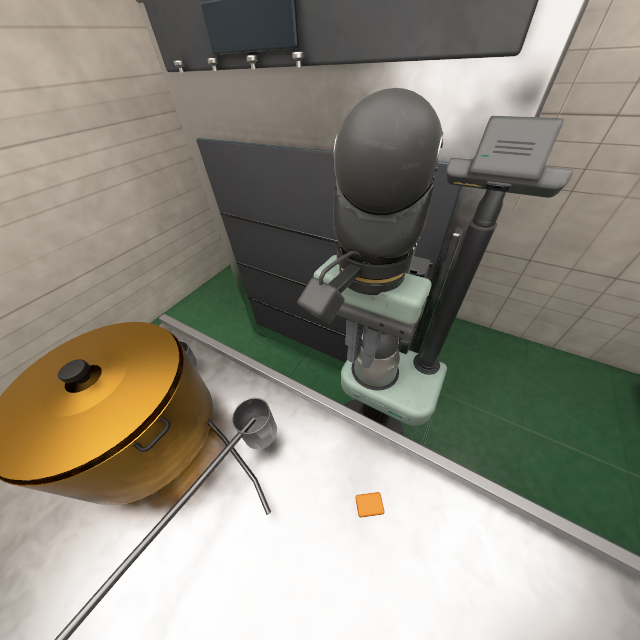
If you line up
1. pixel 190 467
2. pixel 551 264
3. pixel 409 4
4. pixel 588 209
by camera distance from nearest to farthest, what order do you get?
pixel 409 4 → pixel 190 467 → pixel 588 209 → pixel 551 264

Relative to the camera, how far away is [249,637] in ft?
1.859

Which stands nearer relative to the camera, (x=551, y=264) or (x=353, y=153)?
(x=353, y=153)

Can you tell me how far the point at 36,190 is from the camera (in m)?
1.588

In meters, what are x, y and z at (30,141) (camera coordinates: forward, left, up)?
(1.505, 1.643, 1.013)

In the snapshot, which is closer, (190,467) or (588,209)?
(190,467)

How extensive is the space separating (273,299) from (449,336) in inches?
57.69

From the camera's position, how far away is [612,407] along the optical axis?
1.709m

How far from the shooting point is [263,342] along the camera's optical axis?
2.251m

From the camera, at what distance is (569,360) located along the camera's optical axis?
1.967 meters

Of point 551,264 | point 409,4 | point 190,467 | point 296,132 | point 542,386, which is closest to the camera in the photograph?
point 409,4

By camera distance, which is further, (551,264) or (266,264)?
(551,264)

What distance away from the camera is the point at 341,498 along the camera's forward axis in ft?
2.399

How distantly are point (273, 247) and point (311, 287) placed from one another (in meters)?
1.322

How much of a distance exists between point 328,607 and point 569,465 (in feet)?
5.471

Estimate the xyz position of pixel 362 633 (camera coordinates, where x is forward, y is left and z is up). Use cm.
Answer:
(56.2, -9.0, -66.4)

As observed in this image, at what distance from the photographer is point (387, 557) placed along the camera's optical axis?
64.3 cm

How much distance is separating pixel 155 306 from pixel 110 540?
2167mm

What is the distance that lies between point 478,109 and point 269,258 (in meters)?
1.096

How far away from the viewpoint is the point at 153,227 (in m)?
2.236

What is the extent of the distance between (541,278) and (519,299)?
0.688ft

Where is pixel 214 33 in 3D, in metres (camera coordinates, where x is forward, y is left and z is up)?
(0.873, 0.347, 0.943)

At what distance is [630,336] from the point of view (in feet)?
5.703
